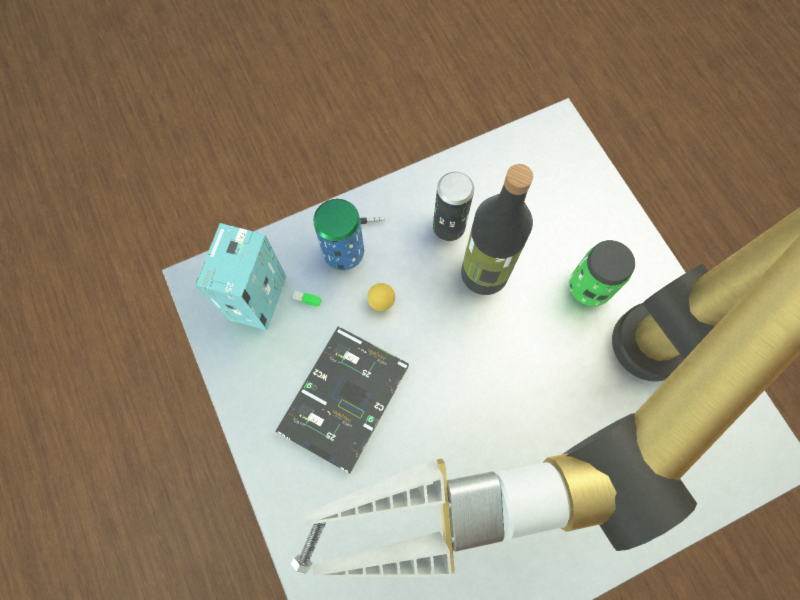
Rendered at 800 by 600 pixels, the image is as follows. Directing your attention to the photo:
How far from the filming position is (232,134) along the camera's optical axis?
1.955 meters

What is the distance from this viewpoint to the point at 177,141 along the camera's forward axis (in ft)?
6.388

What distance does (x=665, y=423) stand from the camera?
557 mm

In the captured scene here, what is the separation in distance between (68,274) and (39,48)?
846mm

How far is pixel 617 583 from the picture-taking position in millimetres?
827

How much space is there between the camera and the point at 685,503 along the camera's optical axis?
55.1 centimetres

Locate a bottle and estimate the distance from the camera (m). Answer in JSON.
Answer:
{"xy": [498, 234], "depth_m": 0.767}

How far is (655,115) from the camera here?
6.480ft

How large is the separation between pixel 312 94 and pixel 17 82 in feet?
3.197

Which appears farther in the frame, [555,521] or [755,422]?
[755,422]

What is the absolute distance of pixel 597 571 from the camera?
0.832 m

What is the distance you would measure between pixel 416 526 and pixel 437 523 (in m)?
0.029

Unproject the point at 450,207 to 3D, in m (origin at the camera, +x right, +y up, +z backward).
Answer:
(0.072, 0.132, -0.873)

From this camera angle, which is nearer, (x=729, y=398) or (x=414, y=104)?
(x=729, y=398)

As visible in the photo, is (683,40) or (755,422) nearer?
(755,422)

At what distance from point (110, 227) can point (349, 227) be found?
1282 mm

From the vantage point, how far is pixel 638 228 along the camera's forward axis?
0.993 m

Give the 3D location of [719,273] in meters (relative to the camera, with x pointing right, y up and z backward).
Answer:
(0.369, 0.031, -0.708)
